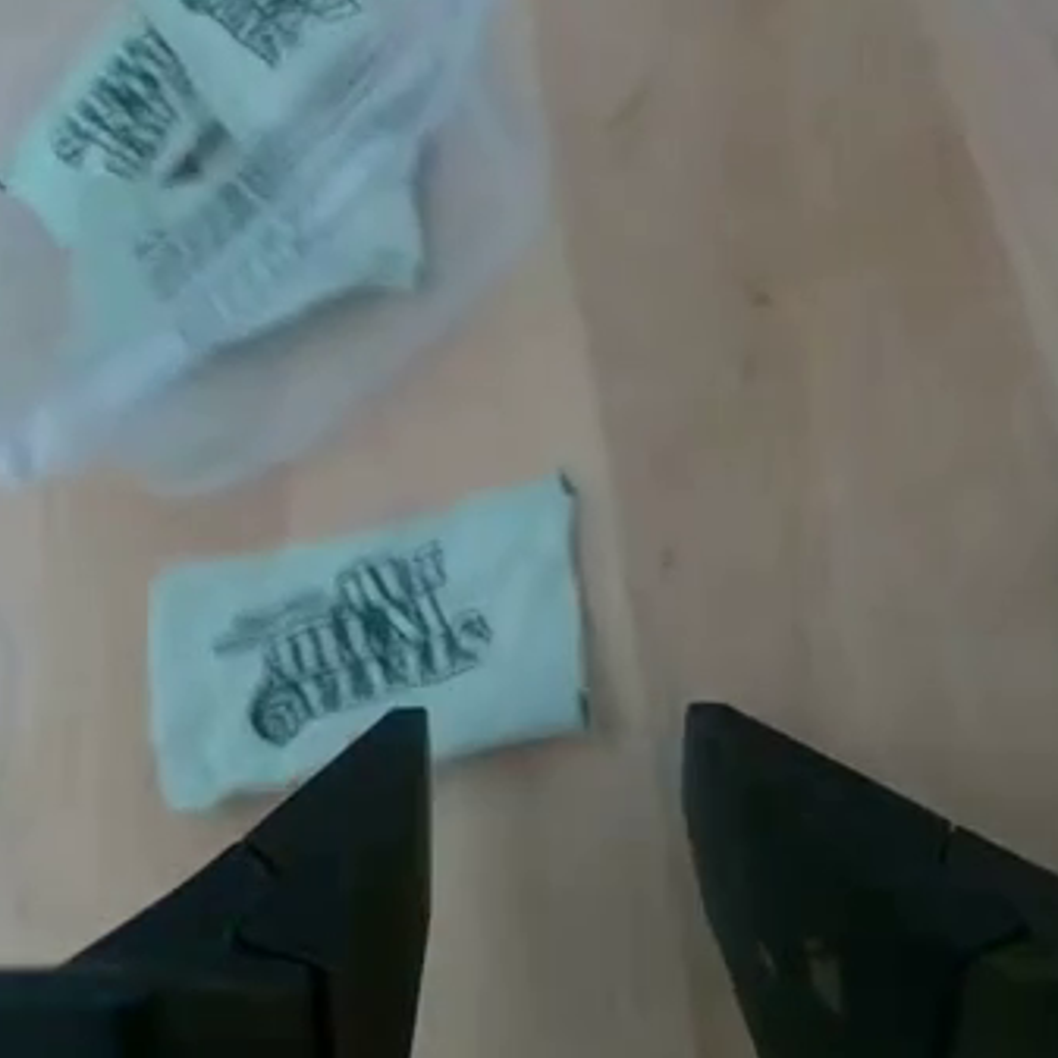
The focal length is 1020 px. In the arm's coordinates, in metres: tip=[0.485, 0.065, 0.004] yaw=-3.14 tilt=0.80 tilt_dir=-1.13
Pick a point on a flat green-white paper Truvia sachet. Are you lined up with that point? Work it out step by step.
Flat green-white paper Truvia sachet: pixel (359, 642)
Going straight down, the gripper lands at: (572, 746)
Error right in the picture ≈ -0.027 m
Error up in the picture ≈ 0.014 m
Picture right, in the arm's axes = (cos(yaw), sin(yaw)) = (cos(-3.14), sin(-3.14)) = (-1.000, -0.002)
Picture up, in the arm's axes = (-sin(yaw), cos(yaw)) = (0.002, -1.000)
Move = error right × picture right + error up × picture up = -0.027 × (-1.000, -0.002) + 0.014 × (0.002, -1.000) = (0.027, -0.014) m
Goal = tip + move = (0.485, 0.065) + (0.027, -0.014) = (0.512, 0.051) m
Distance to move = √(0.027² + (-0.014)²) = 0.030 m
Lined up (within 0.02 m)? 0.030 ≥ 0.02, so no
